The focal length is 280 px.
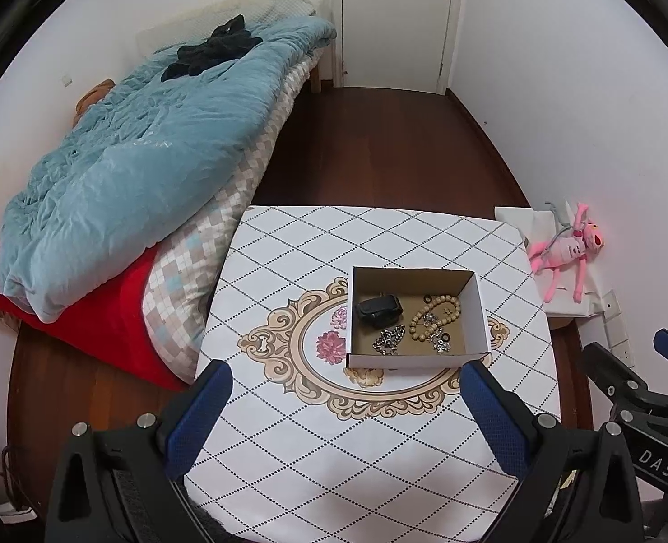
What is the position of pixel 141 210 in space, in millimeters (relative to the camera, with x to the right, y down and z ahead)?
(-314, -101, 364)

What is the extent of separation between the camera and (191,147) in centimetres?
43.5

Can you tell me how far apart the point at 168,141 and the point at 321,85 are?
1943 mm

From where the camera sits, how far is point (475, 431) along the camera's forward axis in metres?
0.294

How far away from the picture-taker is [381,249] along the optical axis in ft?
1.507

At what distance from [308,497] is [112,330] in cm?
43.7

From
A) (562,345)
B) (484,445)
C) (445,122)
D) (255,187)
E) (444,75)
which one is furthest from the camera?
(444,75)

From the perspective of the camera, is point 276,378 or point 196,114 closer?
point 276,378

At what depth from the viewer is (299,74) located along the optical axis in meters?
1.027

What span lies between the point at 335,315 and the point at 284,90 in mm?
922

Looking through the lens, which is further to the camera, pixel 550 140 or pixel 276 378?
pixel 550 140

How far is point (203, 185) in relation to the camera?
460mm

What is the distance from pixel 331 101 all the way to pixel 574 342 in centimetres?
203.4

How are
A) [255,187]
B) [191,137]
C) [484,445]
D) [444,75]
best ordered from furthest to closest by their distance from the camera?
[444,75], [255,187], [191,137], [484,445]

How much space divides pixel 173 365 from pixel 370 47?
7.425ft

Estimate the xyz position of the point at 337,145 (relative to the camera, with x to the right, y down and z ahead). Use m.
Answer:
(0.014, -0.684, 1.397)

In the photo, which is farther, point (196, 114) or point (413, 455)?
point (196, 114)

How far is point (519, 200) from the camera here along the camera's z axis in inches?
43.58

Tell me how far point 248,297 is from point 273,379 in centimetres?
13.6

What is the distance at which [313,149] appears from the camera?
1379 mm

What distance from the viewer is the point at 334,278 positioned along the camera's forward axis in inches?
17.03

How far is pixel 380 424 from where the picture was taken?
1.027ft

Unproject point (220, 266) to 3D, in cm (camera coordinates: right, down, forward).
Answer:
(-21.6, -1.0, 49.6)
